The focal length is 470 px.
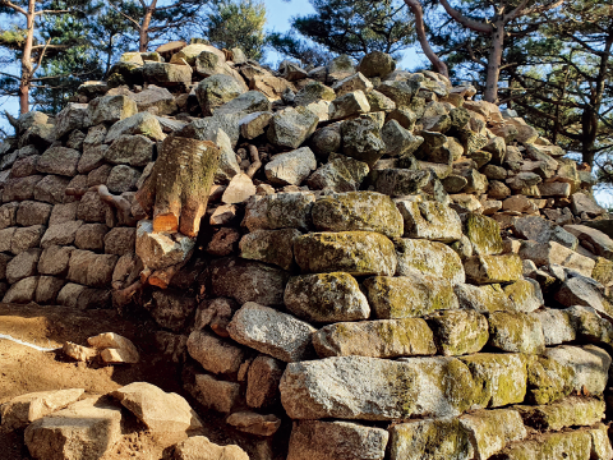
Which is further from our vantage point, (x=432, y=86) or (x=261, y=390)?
(x=432, y=86)

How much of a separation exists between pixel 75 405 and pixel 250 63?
260 inches

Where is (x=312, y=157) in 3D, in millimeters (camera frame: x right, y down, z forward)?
(53, -763, 5018)

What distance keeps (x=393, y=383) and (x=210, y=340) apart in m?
1.34

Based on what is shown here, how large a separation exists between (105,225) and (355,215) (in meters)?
2.87

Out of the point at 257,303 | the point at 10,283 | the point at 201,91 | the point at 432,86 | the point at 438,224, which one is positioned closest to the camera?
the point at 257,303

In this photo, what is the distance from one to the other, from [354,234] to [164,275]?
1.65 m

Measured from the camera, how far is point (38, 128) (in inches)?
240

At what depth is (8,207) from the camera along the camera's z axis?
5.65m

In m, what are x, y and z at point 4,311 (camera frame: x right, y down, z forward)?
(-2.79, 0.75, 4.11)

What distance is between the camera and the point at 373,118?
224 inches

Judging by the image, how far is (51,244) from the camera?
5.15 m

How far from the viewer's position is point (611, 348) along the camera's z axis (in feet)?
14.5

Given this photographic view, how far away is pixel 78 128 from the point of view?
591 centimetres

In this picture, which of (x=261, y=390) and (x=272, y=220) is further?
(x=272, y=220)

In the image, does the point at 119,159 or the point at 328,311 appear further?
the point at 119,159

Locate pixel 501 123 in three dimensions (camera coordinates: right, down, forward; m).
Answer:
(3.24, -1.79, 8.28)

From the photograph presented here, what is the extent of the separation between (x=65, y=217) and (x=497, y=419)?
4758 mm

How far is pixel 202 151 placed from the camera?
408 cm

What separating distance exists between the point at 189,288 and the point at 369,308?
1.52m

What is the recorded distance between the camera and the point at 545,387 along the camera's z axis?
3.70 metres

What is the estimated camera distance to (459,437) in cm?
303

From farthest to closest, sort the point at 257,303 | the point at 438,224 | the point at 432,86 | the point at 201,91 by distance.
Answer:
the point at 432,86, the point at 201,91, the point at 438,224, the point at 257,303
